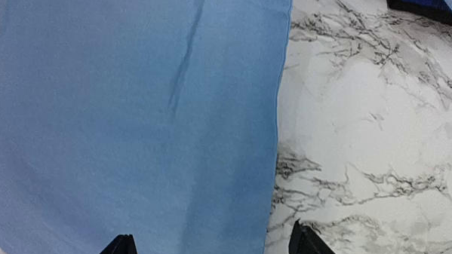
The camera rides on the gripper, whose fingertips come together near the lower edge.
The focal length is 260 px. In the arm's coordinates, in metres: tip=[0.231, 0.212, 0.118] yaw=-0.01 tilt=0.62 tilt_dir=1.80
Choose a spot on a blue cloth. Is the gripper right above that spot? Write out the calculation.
Blue cloth: pixel (127, 65)
Going straight down, the gripper lands at: (227, 201)
Error right in the picture: about -0.088 m
Error up in the picture: about 0.117 m
Picture right, in the arm's axes = (cos(yaw), sin(yaw)) = (cos(-0.01), sin(-0.01)) = (1.000, -0.010)
Picture up, in the arm's axes = (-sin(yaw), cos(yaw)) = (0.010, 1.000)
Move = error right * picture right + error up * picture up = -0.088 * (1.000, -0.010) + 0.117 * (0.010, 1.000) = (-0.087, 0.118) m
Target = tip + move = (0.231, 0.212) + (-0.087, 0.118) = (0.144, 0.330) m
Length of the move = sqrt((-0.087)^2 + 0.118^2) = 0.147 m
Lined up (within 0.02 m)? 0.147 >= 0.02, so no
